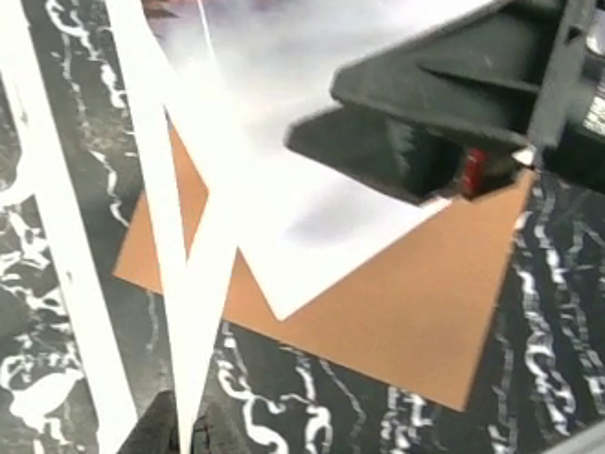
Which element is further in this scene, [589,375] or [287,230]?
[589,375]

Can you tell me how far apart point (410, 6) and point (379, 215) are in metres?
0.16

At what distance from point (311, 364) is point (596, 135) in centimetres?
27.0

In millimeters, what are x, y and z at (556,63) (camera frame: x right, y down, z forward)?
(97, -62, 330)

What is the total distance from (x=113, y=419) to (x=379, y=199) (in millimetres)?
255

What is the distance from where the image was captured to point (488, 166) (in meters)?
0.39

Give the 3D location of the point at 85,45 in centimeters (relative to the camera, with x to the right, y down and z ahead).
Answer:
(-13.8, -11.5, 50.4)

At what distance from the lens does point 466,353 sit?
644 mm

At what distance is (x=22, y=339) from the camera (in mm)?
471

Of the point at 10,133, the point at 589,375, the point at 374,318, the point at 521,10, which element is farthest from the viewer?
the point at 589,375

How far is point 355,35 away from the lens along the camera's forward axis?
60.8 centimetres

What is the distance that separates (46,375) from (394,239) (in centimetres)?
27.7

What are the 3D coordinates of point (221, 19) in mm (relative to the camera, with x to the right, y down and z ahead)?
(-56, -139, 553)

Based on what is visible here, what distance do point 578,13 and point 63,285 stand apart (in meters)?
0.32

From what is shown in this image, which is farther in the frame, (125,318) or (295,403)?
(295,403)

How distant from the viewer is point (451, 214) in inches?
25.33

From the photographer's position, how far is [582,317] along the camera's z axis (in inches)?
28.01

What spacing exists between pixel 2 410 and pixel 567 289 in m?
0.48

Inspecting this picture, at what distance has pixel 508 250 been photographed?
0.67 metres

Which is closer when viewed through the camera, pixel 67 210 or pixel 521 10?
pixel 521 10

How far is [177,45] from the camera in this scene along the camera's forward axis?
536mm

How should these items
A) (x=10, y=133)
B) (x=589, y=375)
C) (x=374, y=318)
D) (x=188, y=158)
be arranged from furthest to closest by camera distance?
(x=589, y=375), (x=374, y=318), (x=188, y=158), (x=10, y=133)

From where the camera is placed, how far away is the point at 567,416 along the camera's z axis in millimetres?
698
